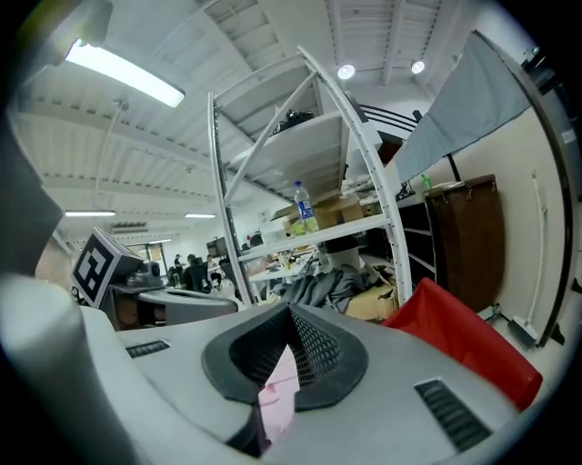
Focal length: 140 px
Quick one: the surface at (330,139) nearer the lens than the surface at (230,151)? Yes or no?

Yes

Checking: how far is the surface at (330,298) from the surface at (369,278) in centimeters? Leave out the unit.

17.4

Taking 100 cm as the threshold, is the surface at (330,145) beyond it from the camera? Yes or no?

No

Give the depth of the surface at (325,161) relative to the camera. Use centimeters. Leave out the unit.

80.7

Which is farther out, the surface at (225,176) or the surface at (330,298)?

surface at (225,176)

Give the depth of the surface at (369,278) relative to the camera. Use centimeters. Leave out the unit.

47.7

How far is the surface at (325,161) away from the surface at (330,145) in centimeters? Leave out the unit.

16.3

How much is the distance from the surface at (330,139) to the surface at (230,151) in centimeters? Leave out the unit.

243.5

